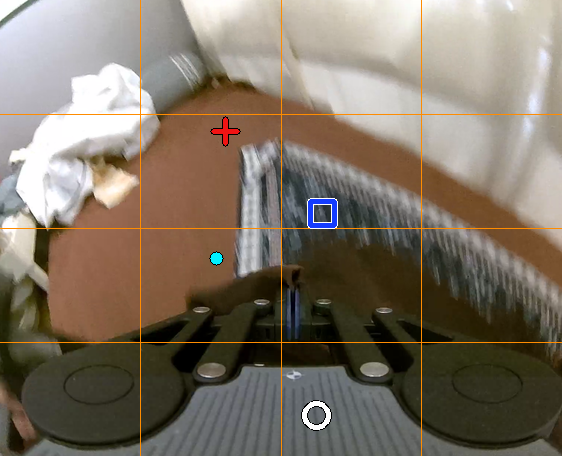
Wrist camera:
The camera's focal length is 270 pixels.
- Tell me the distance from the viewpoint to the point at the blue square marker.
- 345 mm
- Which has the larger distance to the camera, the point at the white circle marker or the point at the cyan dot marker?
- the point at the cyan dot marker
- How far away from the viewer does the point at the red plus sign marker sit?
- 537 mm
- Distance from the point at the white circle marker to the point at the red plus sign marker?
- 557 mm
